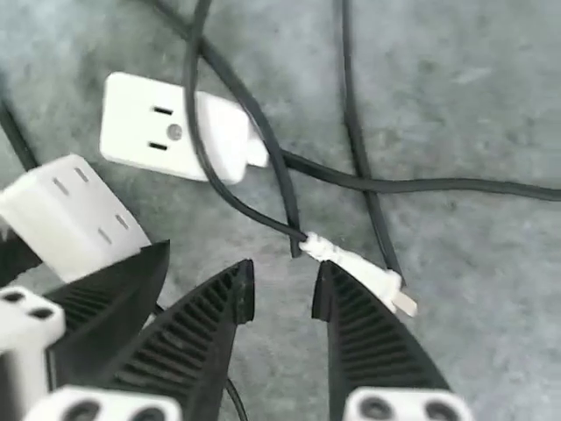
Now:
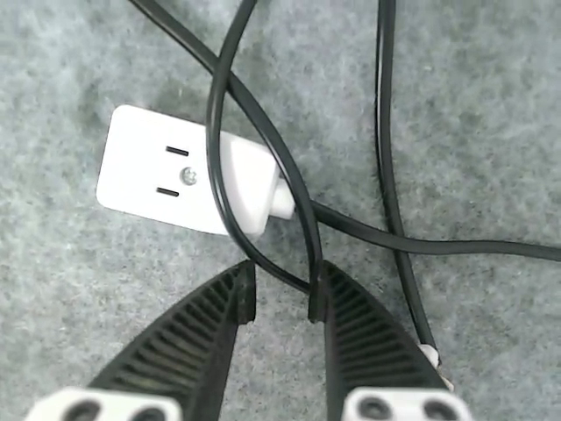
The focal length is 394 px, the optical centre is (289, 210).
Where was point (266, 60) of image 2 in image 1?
[235, 22]
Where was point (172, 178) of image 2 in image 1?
[160, 134]
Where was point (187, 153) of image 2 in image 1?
[171, 112]
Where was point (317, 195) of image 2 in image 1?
[290, 144]
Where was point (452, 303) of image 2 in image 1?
[416, 235]
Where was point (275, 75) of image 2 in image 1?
[245, 36]
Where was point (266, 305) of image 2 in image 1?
[253, 241]
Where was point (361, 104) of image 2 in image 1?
[325, 59]
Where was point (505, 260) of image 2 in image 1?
[464, 195]
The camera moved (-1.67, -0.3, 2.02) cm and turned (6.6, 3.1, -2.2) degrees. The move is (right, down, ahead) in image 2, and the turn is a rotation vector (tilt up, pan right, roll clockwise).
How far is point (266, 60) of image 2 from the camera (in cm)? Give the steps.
Match in image 1: (235, 22)
Lens distortion: small
Corrected for the turn = (235, 22) rotated by (-6.6, -3.1, 2.2) degrees = (222, 72)
Shift in x = 222 - 266 = -44 px
Pixels from centre = 222 - 289 = -67 px
Depth = (focal length · move right - pixels from centre · move ahead) / shift = (394 · (-1.67) - (-67) · 2.02) / (-44) = (-657.98 - (-135.34)) / (-44) = -522.64 / (-44) = 11.9 cm
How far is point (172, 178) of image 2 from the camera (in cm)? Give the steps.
Match in image 1: (160, 134)
Lens distortion: small
Corrected for the turn = (160, 134) rotated by (-6.6, -3.1, 2.2) degrees = (140, 174)
Shift in x = 140 - 172 = -32 px
Pixels from centre = 140 - 289 = -149 px
Depth = (focal length · move right - pixels from centre · move ahead) / shift = (394 · (-1.67) - (-149) · 2.02) / (-32) = (-657.98 - (-300.98)) / (-32) = -357 / (-32) = 11.2 cm
